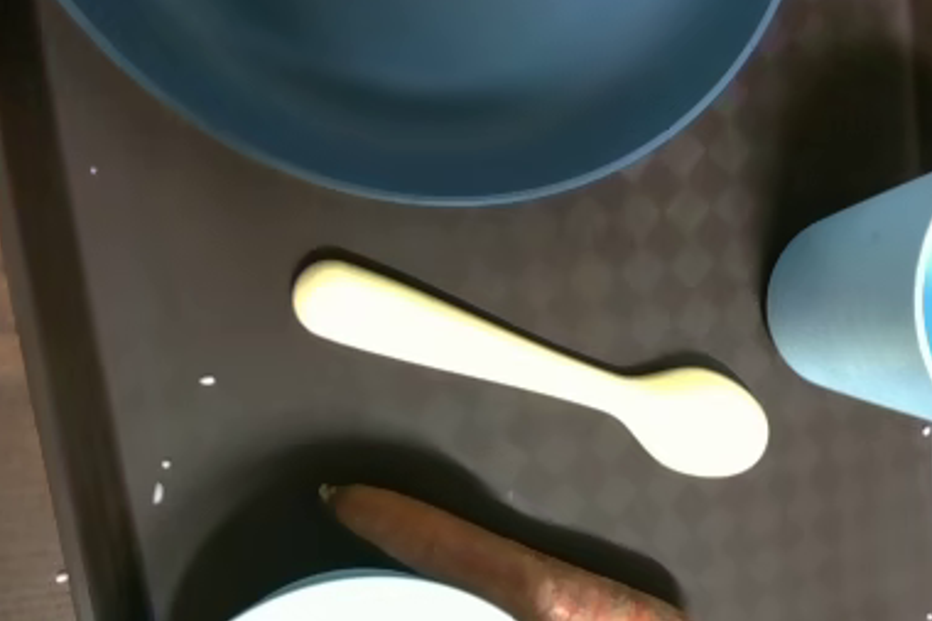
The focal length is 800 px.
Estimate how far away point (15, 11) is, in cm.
20.4
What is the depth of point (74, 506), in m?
0.21
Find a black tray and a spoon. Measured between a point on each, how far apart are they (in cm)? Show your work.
Black tray: pixel (820, 553), depth ≈ 28.5 cm
Spoon: pixel (690, 413), depth ≈ 25.8 cm
Difference in the image plane ≈ 7.2 cm
Depth difference = 28.5 - 25.8 = 2.7 cm
Total distance = sqrt(difference in the image plane^2 + depth difference^2) = sqrt(7.2^2 + 2.7^2) = 7.7 cm
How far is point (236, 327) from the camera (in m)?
0.23
